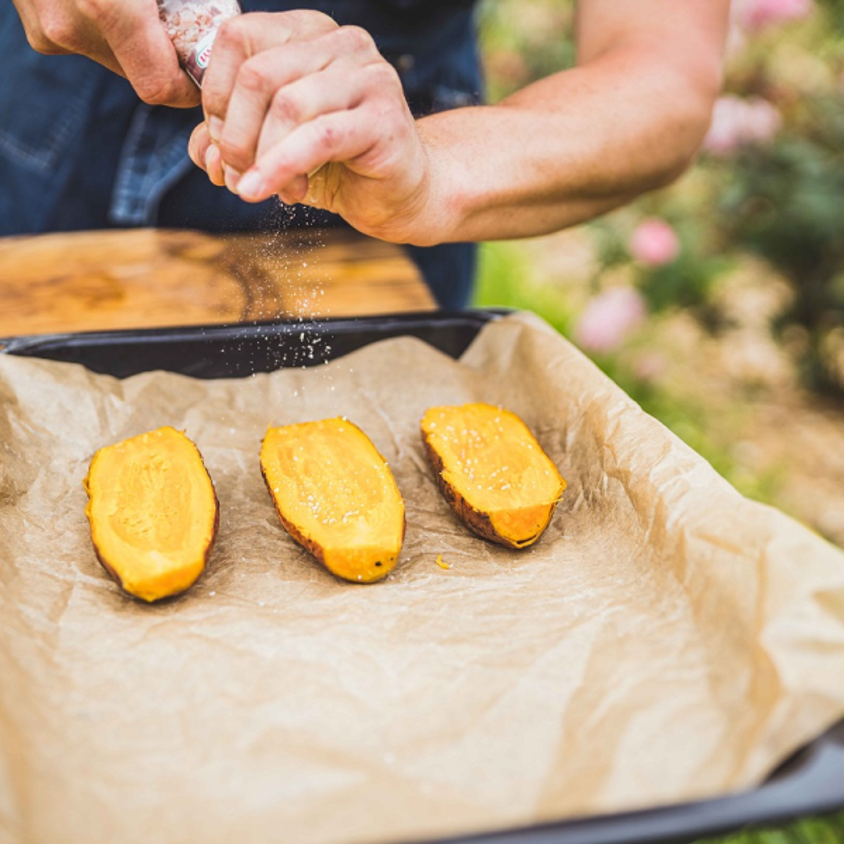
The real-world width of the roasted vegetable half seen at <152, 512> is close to 57 millimeters.
